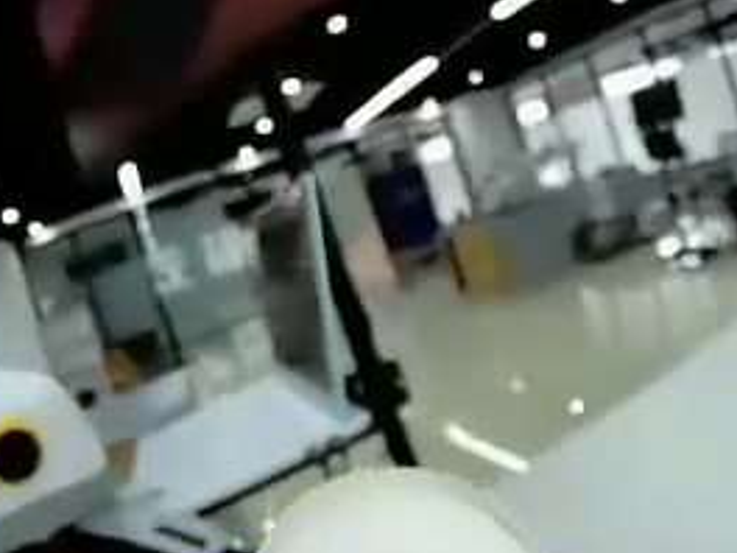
Question: 3 m: is the point at column 185, row 300 farther than that from the camera?
Answer: yes

Question: Depth to the point at column 146, row 216, please. Answer in metres. Tell me briefly.
Answer: 5.37 m.

Question: Depth estimate for the point at column 168, row 18, please. Answer in metres. Tell me briefly.
Answer: Maybe 0.60 m.

Question: Say the depth of the point at column 735, row 249. Answer in metres. Tell me briefly.
Answer: Somewhere near 4.04 m.

Question: Which is closer to the camera if you compare the point at column 110, row 68 and the point at column 598, row 286? Tell me briefly.
Answer: Looks like the point at column 110, row 68.

